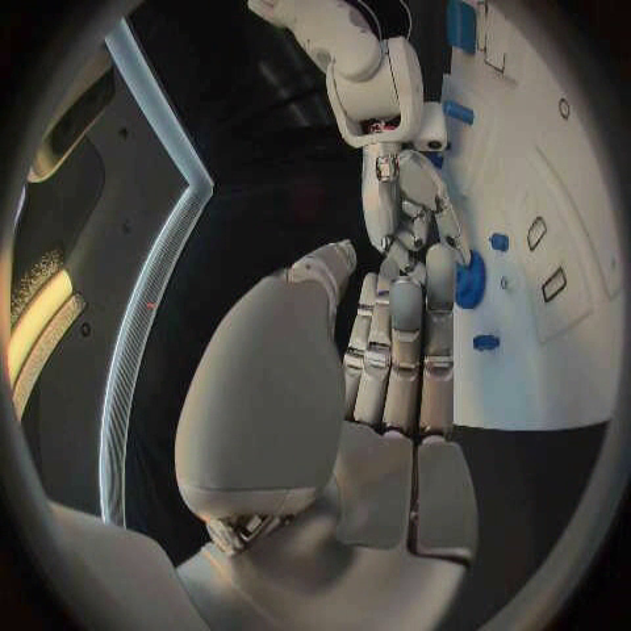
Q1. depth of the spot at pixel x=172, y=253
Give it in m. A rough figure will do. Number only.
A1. 1.07

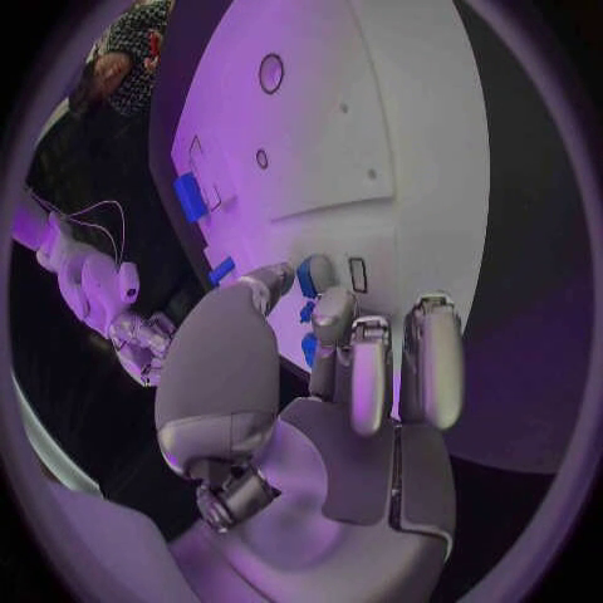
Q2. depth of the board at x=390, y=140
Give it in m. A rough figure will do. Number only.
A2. 0.06

